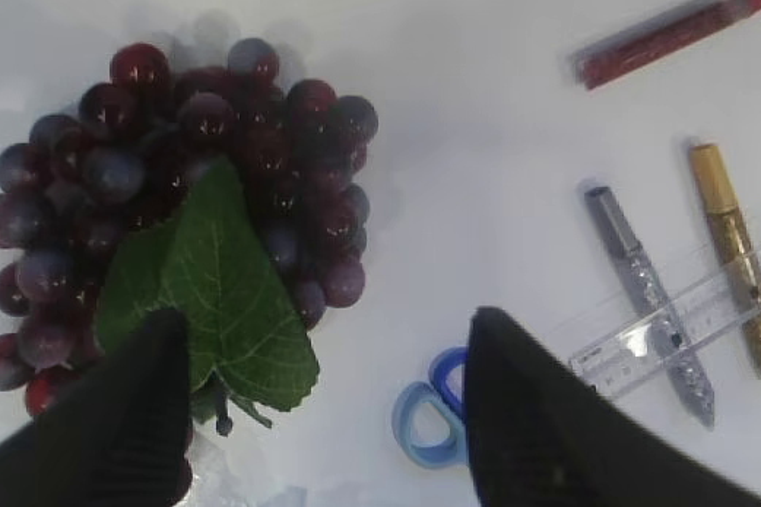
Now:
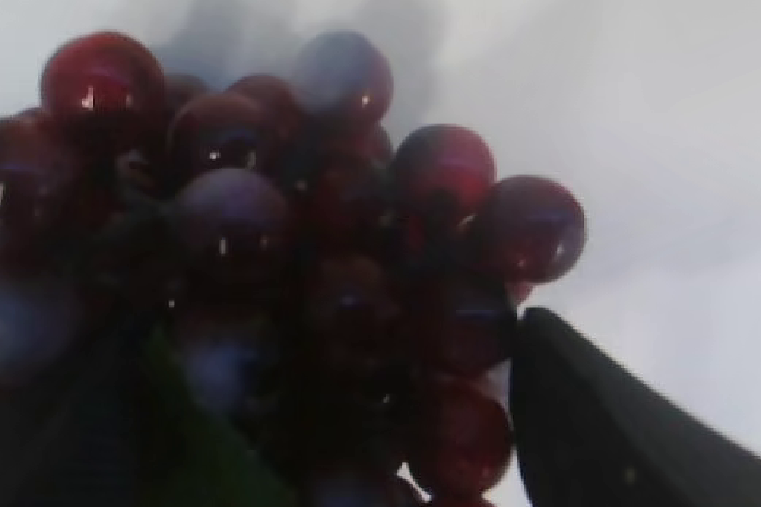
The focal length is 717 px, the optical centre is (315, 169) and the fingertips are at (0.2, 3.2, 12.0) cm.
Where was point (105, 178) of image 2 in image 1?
[144, 112]
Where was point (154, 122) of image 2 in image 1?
[164, 85]
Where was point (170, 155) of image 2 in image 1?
[172, 101]
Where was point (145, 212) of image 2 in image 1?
[162, 129]
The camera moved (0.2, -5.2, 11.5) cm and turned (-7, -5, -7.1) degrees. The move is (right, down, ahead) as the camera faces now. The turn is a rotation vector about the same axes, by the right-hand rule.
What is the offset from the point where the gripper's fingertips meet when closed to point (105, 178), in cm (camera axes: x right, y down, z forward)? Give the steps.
Match in image 1: (144, 112)
Lens distortion: small
Corrected for the turn = (144, 112) rotated by (7, 5, 7.1) degrees = (220, 7)
Parallax in y = 7 - 178 = -171 px
Pixels from centre = 7 - 169 = -162 px
Depth = (focal length × move down - pixels from centre × move ahead) / parallax = (717 × (-5.2) - (-162) × 11.5) / (-171) = (-3728.4 - (-1863)) / (-171) = -1865.4 / (-171) = 10.9 cm
Right of the camera = (x - centre x) × depth / focal length = (105 - 315) × 10.9 / 717 = -3.2 cm
Down from the camera = (y - centre y) × depth / focal length = (178 - 169) × 10.9 / 717 = 0.1 cm
Offset = (right, down, depth) - fingertips = (-3.2, 0.1, 10.9) - (0.2, 3.2, 12.0) = (-3.4, -3.1, -1.1) cm
Between the fingers? no
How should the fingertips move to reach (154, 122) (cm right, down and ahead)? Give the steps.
Match in image 1: (164, 85)
Lens distortion: small
Corrected for the turn = (164, 85) rotated by (7, 5, 7.1) degrees = (243, -18)
Parallax in y = -18 - 122 = -140 px
Pixels from centre = -18 - 169 = -187 px
Depth = (focal length × move down - pixels from centre × move ahead) / parallax = (717 × (-5.2) - (-187) × 11.5) / (-140) = (-3728.4 - (-2150.5)) / (-140) = -1577.9 / (-140) = 11.3 cm
Right of the camera = (x - centre x) × depth / focal length = (154 - 315) × 11.3 / 717 = -2.5 cm
Down from the camera = (y - centre y) × depth / focal length = (122 - 169) × 11.3 / 717 = -0.7 cm
Offset = (right, down, depth) - fingertips = (-2.5, -0.7, 11.3) - (0.2, 3.2, 12.0) = (-2.7, -3.9, -0.7) cm
Between the fingers? no
